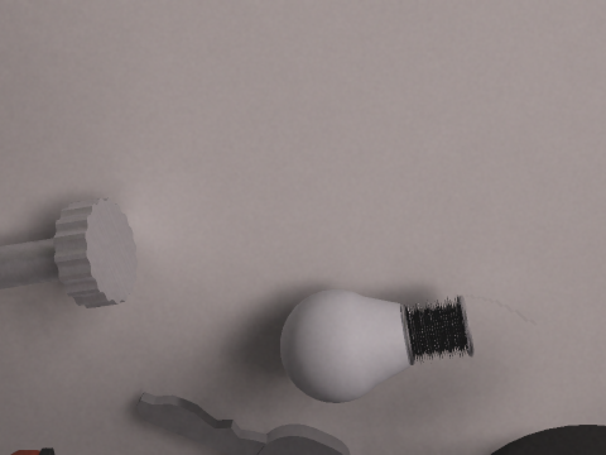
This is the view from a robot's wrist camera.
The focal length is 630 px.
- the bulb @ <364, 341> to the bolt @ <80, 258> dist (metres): 0.05
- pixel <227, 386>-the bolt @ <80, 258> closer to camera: bolt @ <80, 258>
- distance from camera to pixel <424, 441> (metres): 0.15
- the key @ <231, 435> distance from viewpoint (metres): 0.15
